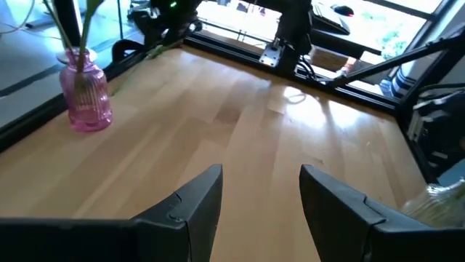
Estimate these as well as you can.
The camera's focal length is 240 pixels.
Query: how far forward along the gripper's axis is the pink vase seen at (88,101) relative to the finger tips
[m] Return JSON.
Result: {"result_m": 0.257}
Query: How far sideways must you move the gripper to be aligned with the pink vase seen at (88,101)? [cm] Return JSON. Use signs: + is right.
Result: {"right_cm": -23.7}
